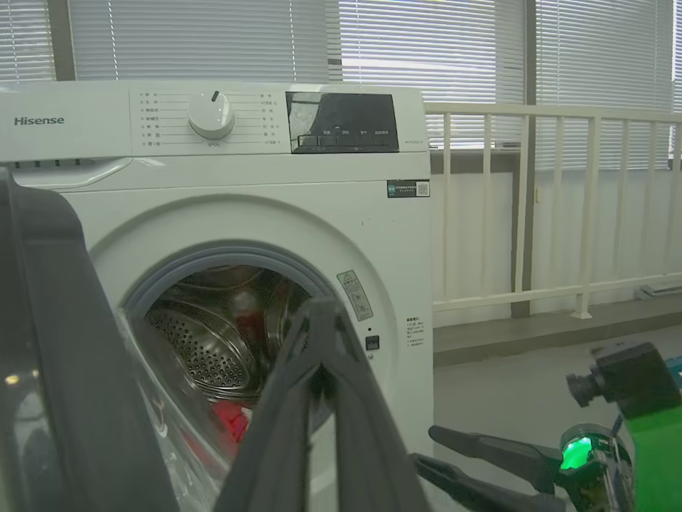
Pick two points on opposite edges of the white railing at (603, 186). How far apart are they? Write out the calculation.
True size: about 90.5 cm
Edges: (600, 291), (606, 109)
Size in the image = sqrt((606 - 600)^2 + (291 - 109)^2) = 182 px
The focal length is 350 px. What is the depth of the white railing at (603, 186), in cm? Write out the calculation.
Distance = focal length * true size / size in the image = 350 * 90.5 / 182 = 174.0 cm
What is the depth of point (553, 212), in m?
1.702
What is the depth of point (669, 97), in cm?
181.2
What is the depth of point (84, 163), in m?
0.405
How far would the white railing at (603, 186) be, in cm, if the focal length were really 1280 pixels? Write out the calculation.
Distance = focal length * true size / size in the image = 1280 * 90.5 / 182 = 636.5 cm
